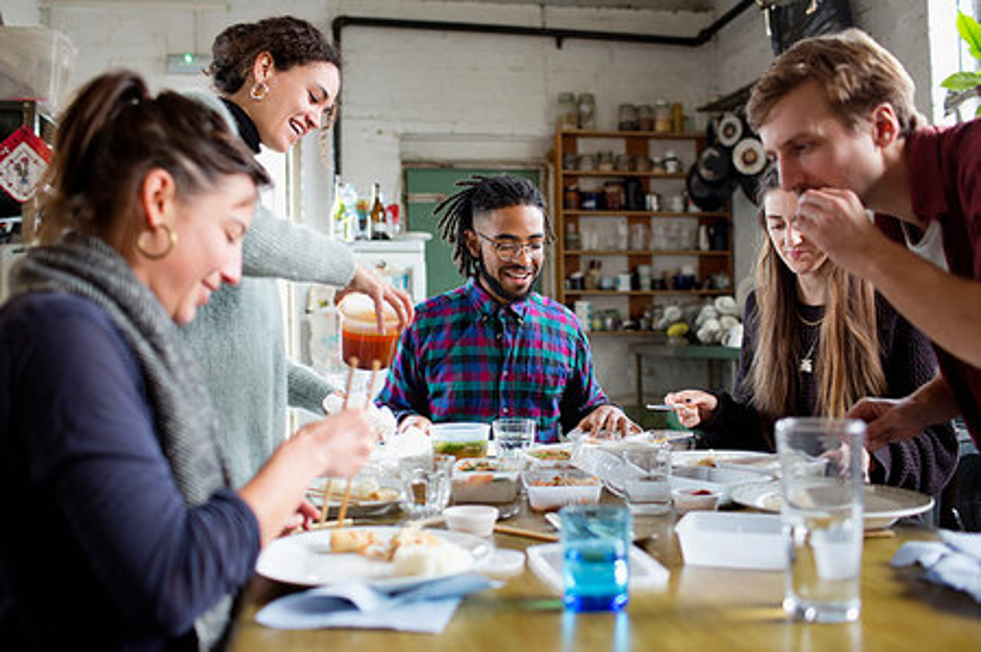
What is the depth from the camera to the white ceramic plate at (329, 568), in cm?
108.5
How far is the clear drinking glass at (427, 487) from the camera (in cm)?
139.4
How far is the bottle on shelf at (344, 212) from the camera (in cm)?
484.8
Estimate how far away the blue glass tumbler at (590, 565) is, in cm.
95.0
